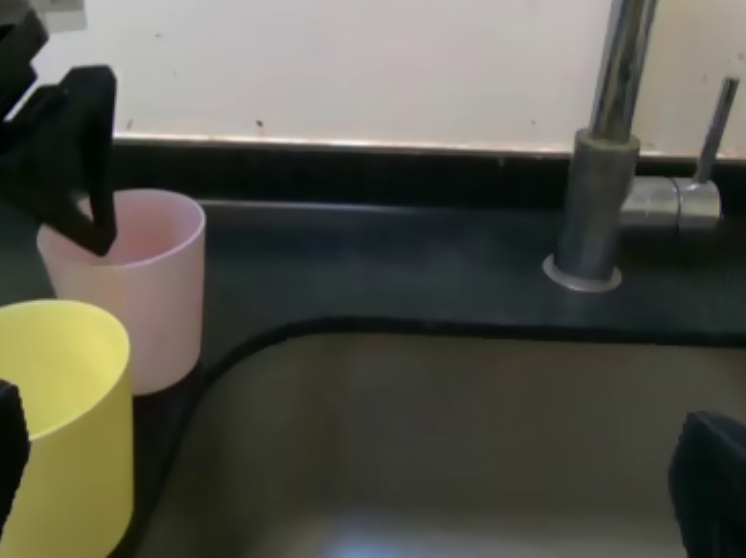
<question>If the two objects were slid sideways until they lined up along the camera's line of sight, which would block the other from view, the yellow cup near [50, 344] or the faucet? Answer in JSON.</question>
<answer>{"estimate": "the yellow cup"}</answer>
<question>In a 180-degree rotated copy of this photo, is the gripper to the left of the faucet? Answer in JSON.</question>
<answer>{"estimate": "no"}</answer>
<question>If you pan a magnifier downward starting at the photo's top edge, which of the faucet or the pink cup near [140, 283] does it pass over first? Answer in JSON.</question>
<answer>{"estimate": "the faucet"}</answer>
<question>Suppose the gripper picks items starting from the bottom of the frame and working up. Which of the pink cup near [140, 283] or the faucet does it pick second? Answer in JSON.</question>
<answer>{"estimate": "the faucet"}</answer>
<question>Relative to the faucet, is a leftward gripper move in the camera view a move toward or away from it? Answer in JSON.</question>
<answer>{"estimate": "away from"}</answer>
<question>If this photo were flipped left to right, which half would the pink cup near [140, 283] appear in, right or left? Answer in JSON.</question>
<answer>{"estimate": "right"}</answer>
